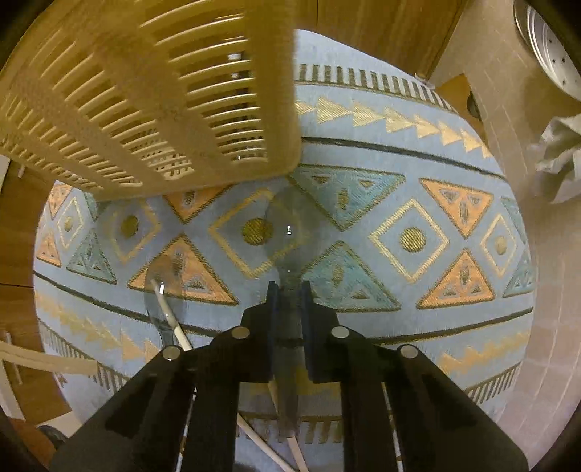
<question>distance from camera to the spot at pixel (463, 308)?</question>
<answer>Around 124mm</answer>
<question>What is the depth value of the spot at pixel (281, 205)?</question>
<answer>Around 138mm</answer>
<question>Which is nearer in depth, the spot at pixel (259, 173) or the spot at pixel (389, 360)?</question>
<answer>The spot at pixel (389, 360)</answer>
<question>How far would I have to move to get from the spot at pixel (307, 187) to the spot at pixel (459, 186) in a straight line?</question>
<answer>Around 125mm</answer>
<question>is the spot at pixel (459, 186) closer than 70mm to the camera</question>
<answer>No</answer>
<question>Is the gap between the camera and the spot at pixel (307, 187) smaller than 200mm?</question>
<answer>Yes</answer>
